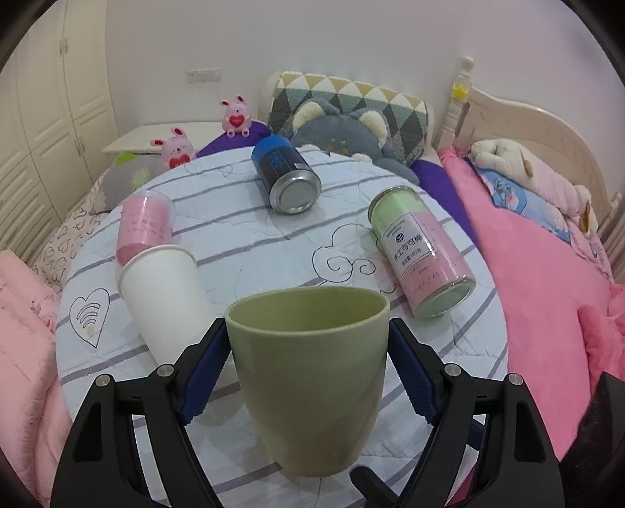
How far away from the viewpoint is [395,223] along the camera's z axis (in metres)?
0.223

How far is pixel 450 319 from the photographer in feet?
0.686

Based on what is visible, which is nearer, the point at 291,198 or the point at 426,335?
the point at 426,335

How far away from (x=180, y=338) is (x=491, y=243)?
0.743 metres

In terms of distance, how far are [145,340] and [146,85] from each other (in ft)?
5.776

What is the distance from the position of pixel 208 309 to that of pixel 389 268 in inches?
7.27

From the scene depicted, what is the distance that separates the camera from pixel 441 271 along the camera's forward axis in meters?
0.174

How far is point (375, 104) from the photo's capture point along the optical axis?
81.0 centimetres

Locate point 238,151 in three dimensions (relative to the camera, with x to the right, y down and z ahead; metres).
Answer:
(-0.126, -0.193, 0.398)

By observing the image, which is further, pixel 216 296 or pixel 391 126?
pixel 391 126

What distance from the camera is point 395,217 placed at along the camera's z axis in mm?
226

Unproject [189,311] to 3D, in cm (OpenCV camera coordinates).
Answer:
(-7.5, 3.4, 13.8)

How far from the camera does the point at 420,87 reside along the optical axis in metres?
0.804

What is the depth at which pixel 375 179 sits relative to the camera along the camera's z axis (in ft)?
1.227

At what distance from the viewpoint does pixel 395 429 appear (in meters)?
0.140

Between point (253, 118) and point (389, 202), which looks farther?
point (253, 118)

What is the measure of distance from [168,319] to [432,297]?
19.3cm

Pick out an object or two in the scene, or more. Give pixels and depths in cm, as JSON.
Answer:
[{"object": "striped quilt", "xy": [254, 242], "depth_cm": 25.6}, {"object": "white cup", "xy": [164, 301], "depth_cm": 13.4}, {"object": "pink-green canister", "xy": [422, 254], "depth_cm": 19.0}, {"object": "green cup", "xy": [308, 375], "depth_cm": 7.7}, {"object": "blue can", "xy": [284, 180], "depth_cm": 25.4}, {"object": "pink cup", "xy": [144, 226], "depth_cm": 18.9}]
